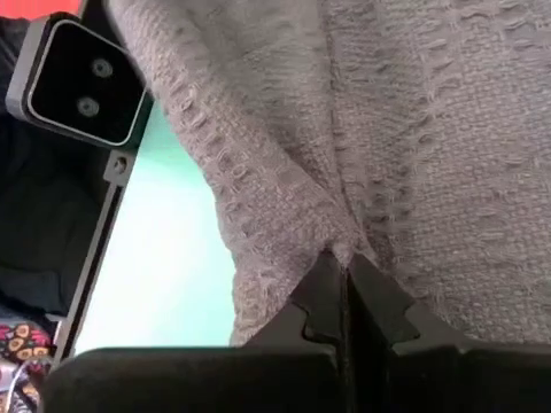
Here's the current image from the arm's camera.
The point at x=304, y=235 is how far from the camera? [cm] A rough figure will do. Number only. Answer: 10
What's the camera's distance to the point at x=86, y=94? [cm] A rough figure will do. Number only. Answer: 18
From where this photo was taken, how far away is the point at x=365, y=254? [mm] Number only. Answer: 102
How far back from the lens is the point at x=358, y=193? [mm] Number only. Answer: 110
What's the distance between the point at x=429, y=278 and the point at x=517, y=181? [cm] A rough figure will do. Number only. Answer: 4
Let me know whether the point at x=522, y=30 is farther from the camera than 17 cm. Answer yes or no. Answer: no
